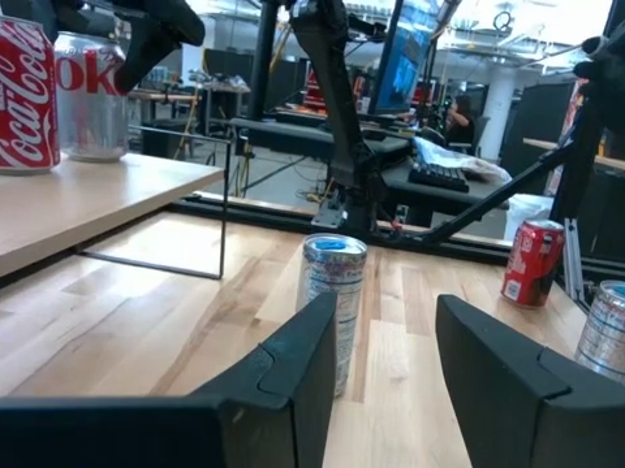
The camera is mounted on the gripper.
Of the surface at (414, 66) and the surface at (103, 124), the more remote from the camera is the surface at (414, 66).
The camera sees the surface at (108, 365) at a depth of 0.379 m.
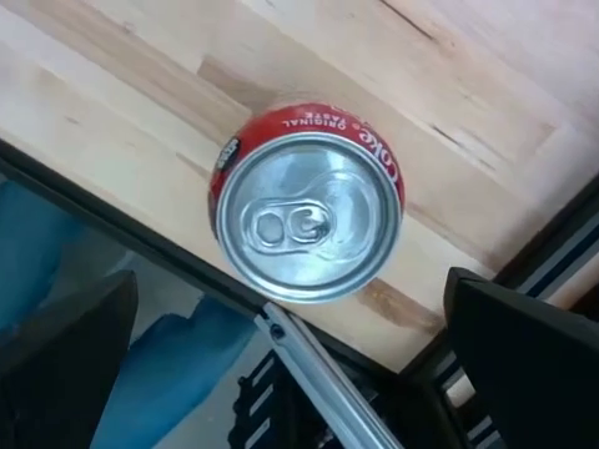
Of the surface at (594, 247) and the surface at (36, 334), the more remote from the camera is the surface at (594, 247).
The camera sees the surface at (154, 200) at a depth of 0.252 m.
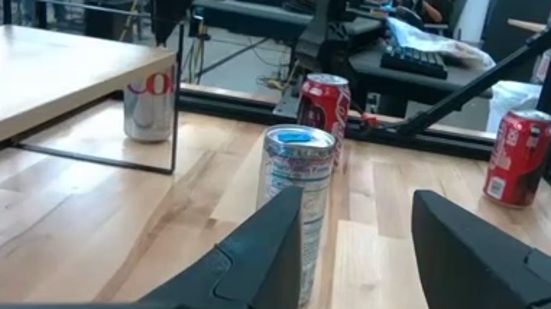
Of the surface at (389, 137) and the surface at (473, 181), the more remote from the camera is the surface at (389, 137).
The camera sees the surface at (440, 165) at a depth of 0.700 m.
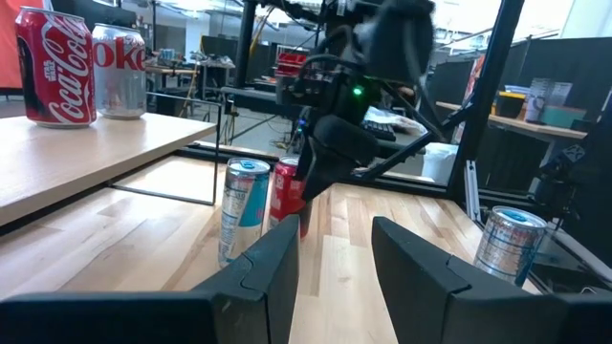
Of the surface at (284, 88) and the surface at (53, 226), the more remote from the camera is the surface at (53, 226).
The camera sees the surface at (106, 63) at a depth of 0.408 m.
